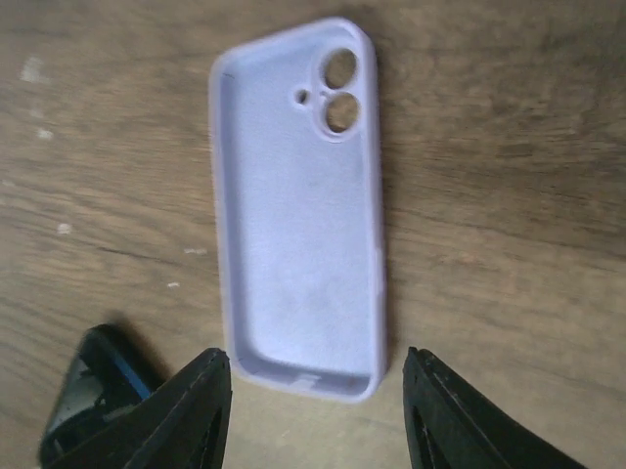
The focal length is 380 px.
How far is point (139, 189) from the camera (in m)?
0.22
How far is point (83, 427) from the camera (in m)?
0.25
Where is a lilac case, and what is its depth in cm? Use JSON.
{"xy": [298, 202], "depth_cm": 16.7}
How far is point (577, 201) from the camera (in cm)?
12.2
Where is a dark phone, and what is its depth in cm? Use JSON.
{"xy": [110, 378], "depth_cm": 22.9}
